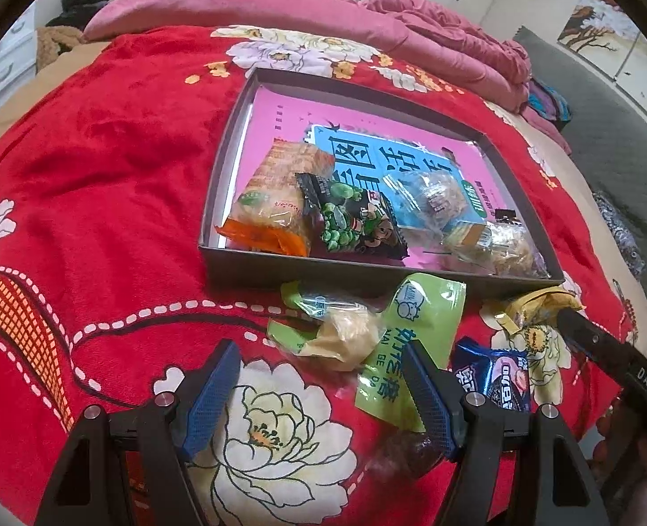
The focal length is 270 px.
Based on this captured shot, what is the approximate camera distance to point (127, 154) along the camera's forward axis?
0.16 meters

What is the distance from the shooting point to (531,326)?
0.612 feet

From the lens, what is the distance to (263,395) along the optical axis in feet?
0.38

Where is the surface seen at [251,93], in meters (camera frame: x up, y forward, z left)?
(0.163, 0.220, 0.069)

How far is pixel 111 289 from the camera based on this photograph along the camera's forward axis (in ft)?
0.36

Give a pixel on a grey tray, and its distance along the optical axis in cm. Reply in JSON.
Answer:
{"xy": [222, 198], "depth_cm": 15.4}

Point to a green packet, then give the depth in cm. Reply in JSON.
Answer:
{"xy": [437, 321], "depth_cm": 12.3}

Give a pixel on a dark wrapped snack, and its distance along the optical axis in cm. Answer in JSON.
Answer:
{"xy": [411, 450], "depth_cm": 10.7}

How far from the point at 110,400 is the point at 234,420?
5.8 cm

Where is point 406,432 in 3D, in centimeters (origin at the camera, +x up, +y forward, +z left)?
(-8.5, 11.5, -4.2)

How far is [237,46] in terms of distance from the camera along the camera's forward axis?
0.29 metres

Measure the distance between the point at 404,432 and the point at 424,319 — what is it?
0.195 ft

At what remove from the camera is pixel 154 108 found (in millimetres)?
191

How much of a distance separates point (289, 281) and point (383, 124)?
22.9 cm

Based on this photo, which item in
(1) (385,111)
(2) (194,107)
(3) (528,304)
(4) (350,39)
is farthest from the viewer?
(4) (350,39)

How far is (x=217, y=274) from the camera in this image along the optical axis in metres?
0.13

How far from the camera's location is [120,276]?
11.5 cm

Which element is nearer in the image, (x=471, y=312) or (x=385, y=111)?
(x=471, y=312)

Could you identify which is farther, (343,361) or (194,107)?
(194,107)

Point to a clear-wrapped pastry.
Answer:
[347, 336]

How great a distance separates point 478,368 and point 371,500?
0.10 metres
